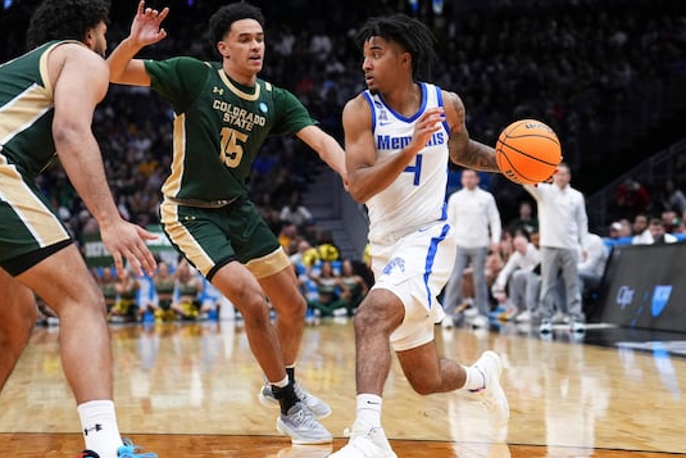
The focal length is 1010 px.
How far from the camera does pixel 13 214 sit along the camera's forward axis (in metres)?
3.75

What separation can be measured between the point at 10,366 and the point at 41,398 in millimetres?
3026

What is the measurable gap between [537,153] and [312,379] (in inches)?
141

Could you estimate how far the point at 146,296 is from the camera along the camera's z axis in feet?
57.4

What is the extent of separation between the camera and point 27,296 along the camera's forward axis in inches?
170

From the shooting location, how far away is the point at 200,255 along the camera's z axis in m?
5.50

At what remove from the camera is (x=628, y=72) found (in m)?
23.7

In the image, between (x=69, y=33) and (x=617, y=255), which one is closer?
(x=69, y=33)

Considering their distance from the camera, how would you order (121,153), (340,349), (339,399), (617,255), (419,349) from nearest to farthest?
(419,349) → (339,399) → (340,349) → (617,255) → (121,153)

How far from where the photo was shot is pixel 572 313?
503 inches

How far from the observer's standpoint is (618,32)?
25.1 meters

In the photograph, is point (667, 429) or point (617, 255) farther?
point (617, 255)

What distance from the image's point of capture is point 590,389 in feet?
23.0

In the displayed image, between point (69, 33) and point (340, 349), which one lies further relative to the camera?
point (340, 349)

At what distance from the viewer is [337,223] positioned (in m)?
22.7

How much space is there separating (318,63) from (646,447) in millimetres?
21690

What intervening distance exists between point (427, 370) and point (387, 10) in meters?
23.5

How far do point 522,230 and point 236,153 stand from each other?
1000 centimetres

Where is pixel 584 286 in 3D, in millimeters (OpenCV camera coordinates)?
(3323, 795, 13995)

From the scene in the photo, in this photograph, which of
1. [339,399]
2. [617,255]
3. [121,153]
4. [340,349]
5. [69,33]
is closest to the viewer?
[69,33]

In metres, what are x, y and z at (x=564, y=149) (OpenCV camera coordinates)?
(4.73, -1.70, 21.69)

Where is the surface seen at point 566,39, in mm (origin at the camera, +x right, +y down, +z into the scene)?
(5566, -4734, 25365)

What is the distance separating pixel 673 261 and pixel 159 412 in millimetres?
7399
